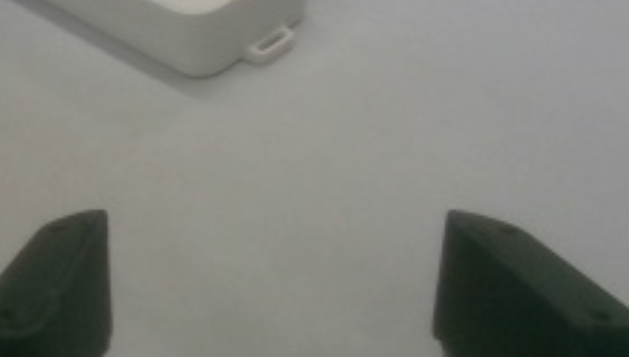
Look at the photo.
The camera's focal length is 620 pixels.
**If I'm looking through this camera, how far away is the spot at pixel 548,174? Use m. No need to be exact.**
0.21

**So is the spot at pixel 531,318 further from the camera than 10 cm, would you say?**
No.

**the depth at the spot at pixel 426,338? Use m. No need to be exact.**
0.17

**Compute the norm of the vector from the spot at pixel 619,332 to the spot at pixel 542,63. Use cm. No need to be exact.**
20

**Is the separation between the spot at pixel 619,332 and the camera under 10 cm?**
Yes.

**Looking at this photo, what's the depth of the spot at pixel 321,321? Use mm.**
166

